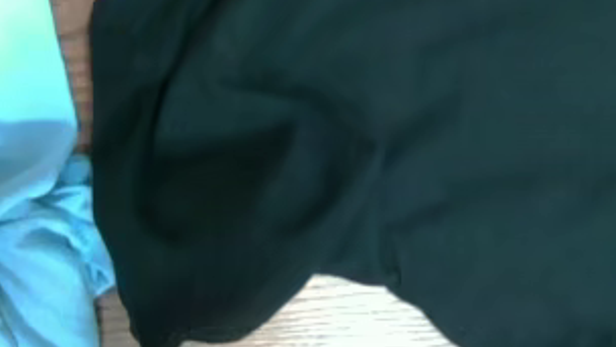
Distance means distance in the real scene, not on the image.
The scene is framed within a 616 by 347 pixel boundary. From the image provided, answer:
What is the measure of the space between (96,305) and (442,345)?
166mm

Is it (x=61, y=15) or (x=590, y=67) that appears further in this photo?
(x=590, y=67)

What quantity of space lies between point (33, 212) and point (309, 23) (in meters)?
0.138

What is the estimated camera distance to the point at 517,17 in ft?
0.984

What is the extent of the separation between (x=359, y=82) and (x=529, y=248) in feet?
0.394

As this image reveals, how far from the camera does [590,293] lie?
0.328m

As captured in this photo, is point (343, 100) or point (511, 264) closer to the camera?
point (343, 100)

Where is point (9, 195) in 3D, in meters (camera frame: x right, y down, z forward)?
(-0.114, 0.009, 0.269)

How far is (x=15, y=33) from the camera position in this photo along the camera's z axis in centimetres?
28.2

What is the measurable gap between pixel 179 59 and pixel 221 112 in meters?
0.028

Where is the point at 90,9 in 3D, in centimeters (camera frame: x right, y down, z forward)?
(-9.0, -6.8, 28.6)

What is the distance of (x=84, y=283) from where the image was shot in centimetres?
29.1

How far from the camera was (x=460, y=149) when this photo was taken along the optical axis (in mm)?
309

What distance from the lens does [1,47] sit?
28.1 centimetres

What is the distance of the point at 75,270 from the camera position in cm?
28.7

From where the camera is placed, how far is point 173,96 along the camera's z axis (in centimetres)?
29.2

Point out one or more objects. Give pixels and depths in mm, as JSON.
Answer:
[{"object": "sleeve", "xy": [211, 234], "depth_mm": 294}]
